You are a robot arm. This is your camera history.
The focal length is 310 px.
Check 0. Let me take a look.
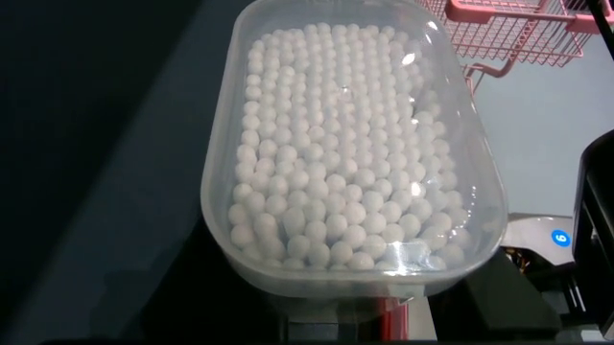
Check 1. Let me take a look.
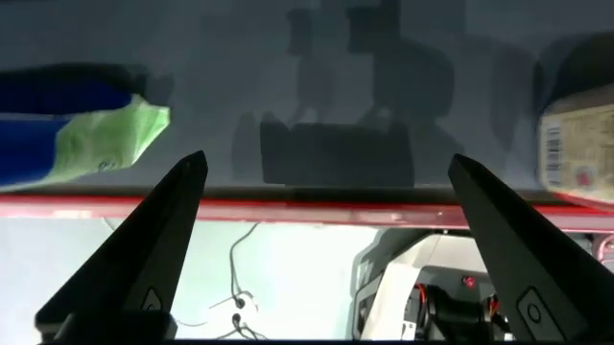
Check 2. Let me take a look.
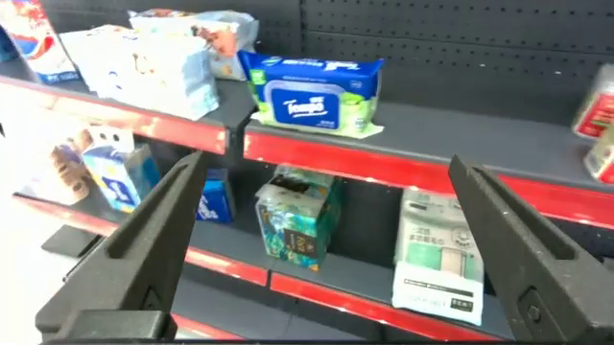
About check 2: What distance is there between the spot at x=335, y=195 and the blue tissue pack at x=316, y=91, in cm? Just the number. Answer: 34.1
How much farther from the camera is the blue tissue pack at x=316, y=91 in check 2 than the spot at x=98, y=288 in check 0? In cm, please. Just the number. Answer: 26.9
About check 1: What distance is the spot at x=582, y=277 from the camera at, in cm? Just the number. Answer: 7.4
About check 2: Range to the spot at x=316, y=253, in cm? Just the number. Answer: 66.4
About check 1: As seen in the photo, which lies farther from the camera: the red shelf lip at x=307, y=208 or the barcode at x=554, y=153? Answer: red shelf lip
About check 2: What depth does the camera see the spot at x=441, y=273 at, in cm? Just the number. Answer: 64.3
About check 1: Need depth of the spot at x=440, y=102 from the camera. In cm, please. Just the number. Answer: 17.9
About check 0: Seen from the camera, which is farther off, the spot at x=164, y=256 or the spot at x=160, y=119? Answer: spot at x=160, y=119
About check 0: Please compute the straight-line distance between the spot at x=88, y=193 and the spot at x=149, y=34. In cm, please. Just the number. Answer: 11.7
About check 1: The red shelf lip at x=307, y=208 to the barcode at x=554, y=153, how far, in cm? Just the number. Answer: 12.7
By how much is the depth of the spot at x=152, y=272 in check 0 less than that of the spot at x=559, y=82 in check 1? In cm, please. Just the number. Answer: 3.1
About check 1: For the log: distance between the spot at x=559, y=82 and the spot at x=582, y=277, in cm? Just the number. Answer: 14.1
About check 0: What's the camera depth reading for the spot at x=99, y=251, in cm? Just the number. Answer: 14.2
